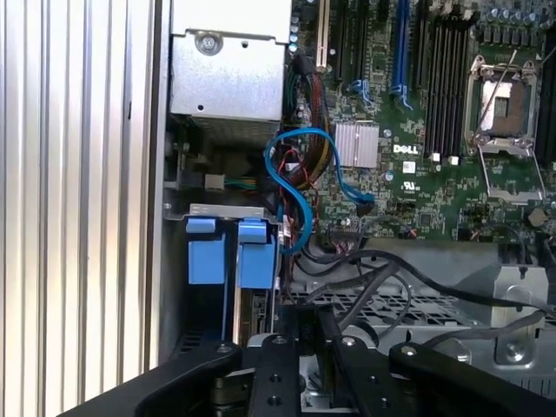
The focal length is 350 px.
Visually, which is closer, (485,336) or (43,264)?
(485,336)

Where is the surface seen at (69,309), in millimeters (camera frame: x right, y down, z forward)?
(-213, 99, 348)

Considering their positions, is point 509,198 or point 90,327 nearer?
point 509,198

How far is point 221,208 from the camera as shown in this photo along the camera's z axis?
20.6 centimetres

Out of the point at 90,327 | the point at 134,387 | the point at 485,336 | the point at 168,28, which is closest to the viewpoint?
the point at 134,387

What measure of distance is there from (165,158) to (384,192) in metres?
0.236

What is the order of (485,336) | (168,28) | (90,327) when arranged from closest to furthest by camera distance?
1. (168,28)
2. (485,336)
3. (90,327)

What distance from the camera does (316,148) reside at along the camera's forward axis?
0.280 meters

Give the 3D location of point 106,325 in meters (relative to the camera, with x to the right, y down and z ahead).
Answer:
(-0.177, 0.116, 0.353)

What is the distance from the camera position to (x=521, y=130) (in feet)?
1.183

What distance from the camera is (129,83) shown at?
0.344 metres

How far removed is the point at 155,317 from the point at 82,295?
0.203 meters

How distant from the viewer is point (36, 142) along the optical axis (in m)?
0.335

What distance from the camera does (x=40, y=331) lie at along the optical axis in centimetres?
34.6

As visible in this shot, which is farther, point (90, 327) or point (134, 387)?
point (90, 327)

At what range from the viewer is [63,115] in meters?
0.337

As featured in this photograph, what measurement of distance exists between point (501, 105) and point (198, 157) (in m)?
0.322

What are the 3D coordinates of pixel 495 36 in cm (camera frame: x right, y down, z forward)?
(22.2, -18.0, 34.6)

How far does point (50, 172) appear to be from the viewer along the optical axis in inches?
13.33

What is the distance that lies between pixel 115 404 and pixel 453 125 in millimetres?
377

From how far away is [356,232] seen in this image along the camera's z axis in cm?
34.9

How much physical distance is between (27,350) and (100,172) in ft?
0.642

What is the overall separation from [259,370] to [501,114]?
0.387 metres
